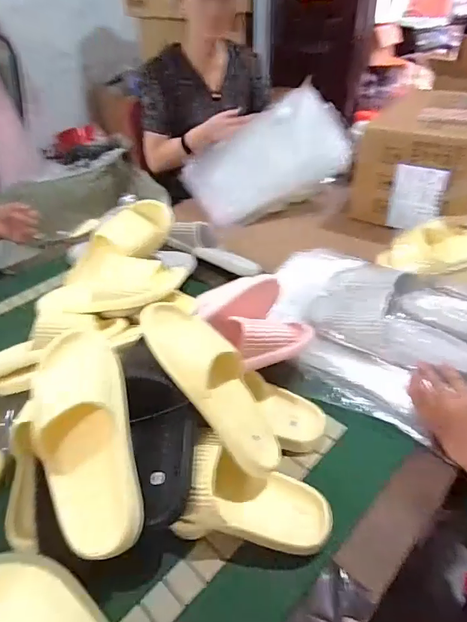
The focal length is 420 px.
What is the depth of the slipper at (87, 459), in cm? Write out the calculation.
Edges: (67, 334), (99, 559)
True span across the view ≈ 25.2 cm
Span in the image = √((99 − 67)² + (559 − 334)²) = 227 px
Distance = focal length × true span ÷ span in the image = 420 × 25.2 ÷ 227 = 46.6 cm
